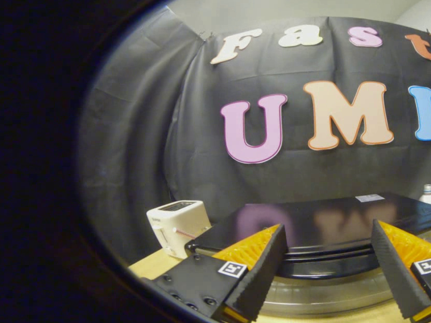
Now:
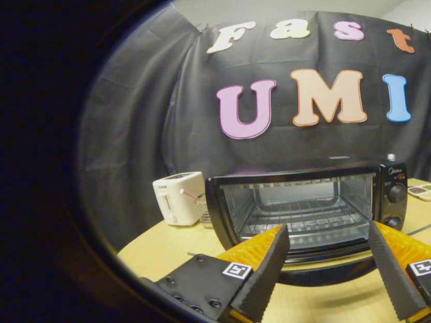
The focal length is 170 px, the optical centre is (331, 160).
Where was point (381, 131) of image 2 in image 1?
[409, 152]
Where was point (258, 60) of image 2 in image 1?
[267, 72]
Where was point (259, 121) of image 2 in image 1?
[269, 143]
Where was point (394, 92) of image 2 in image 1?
[422, 106]
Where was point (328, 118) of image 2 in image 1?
[350, 139]
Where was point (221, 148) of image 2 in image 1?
[228, 172]
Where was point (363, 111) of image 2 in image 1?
[389, 129]
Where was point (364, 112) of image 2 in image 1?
[390, 131]
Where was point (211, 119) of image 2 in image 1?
[216, 138]
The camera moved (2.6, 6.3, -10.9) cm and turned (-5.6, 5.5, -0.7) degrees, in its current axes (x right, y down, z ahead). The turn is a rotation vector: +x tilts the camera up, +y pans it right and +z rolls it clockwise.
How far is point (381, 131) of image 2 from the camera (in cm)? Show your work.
In image 1: (409, 152)
Lens distortion: too large to triangulate
Depth ≈ 82.3 cm
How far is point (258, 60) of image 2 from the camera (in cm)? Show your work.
In image 1: (267, 72)
Lens distortion: too large to triangulate
Depth ≈ 67.0 cm
